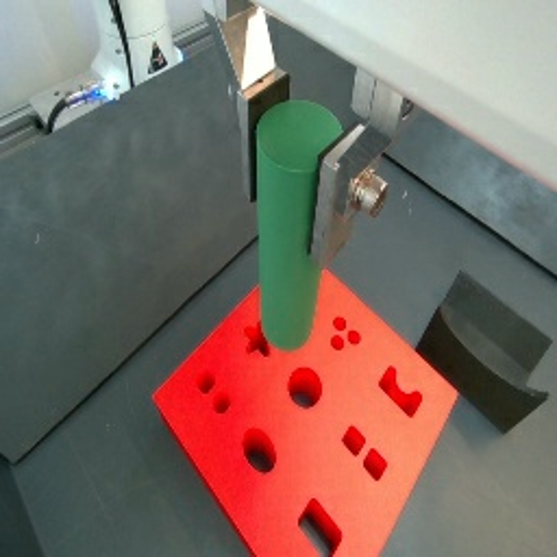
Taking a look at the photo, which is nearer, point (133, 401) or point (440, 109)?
point (440, 109)

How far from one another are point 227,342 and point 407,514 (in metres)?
0.231

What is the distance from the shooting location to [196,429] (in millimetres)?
333

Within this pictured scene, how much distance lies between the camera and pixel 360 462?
32.3cm

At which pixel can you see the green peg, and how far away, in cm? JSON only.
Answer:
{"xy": [290, 229], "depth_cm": 13.6}

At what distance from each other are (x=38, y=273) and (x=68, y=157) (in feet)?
0.320

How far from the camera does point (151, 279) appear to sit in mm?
430

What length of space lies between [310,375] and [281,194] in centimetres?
27.1

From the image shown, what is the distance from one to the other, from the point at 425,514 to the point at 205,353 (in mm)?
262

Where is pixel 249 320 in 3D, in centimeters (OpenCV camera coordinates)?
(-2.6, 3.5, 39.4)

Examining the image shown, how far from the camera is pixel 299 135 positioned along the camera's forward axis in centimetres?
12.7

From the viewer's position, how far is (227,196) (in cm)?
48.9

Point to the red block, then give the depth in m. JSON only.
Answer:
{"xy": [305, 425], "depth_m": 0.339}

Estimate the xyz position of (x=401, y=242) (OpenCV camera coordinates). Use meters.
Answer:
(0.201, -0.045, 0.528)

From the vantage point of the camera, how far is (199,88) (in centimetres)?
45.1

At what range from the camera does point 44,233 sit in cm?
35.5

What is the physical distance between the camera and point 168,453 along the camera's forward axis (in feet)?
1.217

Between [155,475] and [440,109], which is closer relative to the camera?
[440,109]
